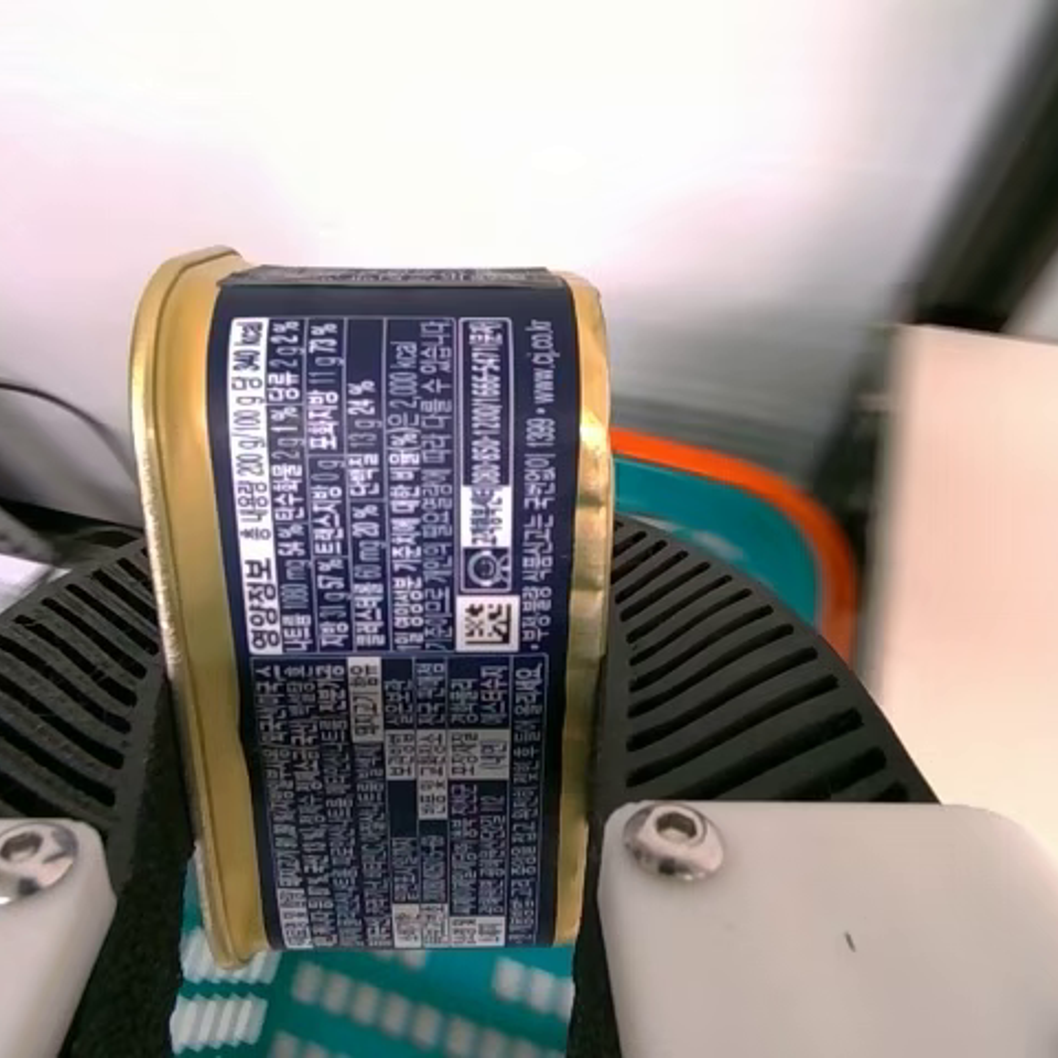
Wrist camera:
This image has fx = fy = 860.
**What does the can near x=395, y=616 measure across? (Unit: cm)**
About 4.8cm

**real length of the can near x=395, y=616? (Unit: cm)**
About 8.4cm

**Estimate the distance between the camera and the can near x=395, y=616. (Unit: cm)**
About 9.4cm

